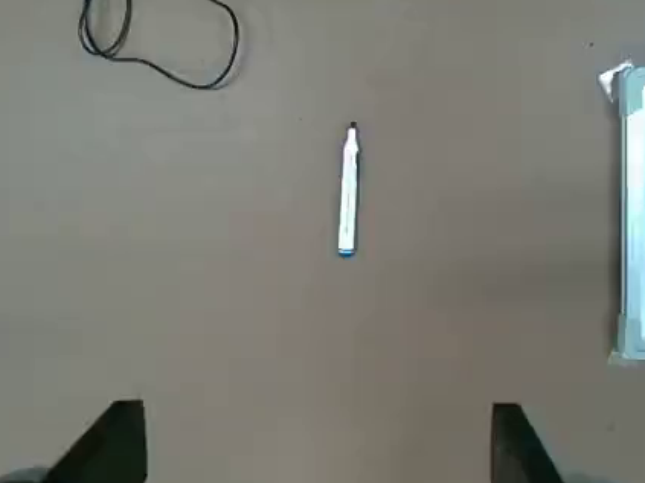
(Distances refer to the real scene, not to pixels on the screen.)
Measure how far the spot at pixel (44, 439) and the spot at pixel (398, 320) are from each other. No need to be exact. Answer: 42 cm
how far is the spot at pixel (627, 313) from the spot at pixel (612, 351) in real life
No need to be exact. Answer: 5 cm
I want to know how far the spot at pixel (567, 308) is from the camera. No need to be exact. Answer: 61 cm
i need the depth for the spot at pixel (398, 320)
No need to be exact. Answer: 62 cm
